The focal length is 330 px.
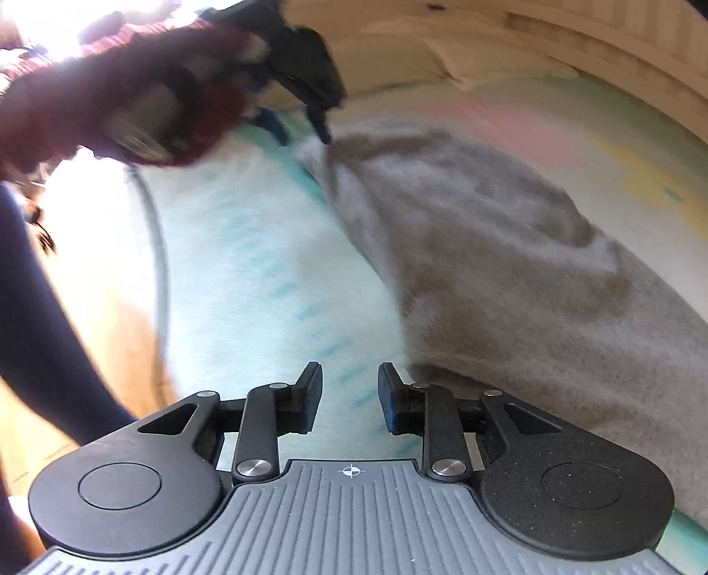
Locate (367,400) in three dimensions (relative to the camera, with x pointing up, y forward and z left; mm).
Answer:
(-51, 156, -9)

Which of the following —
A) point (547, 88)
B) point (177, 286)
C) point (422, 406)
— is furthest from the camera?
point (547, 88)

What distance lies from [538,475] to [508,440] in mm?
13

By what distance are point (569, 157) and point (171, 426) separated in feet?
1.622

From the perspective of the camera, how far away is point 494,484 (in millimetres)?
50

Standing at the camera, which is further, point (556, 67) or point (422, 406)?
point (556, 67)

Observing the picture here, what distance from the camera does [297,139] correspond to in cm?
37.3

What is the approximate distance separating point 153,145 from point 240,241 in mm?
106

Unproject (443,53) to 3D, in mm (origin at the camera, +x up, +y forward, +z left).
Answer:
(510, 540, -197)

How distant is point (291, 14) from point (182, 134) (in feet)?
2.293

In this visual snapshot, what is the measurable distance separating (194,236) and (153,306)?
0.066 metres

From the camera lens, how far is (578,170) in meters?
0.328

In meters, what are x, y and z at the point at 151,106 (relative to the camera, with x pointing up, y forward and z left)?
(0.090, 0.117, 0.094)

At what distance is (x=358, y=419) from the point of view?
151 mm

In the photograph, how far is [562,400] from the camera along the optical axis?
12.8 cm

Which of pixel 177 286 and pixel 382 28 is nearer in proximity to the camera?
pixel 177 286

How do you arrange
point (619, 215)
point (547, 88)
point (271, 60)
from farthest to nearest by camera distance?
point (547, 88) > point (619, 215) > point (271, 60)

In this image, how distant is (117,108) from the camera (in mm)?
111

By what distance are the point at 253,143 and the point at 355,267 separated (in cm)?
27.4

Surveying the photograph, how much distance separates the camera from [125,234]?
0.286m

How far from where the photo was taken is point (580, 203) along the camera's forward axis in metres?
0.284

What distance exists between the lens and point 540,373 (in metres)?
0.138

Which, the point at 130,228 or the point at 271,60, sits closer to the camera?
the point at 271,60
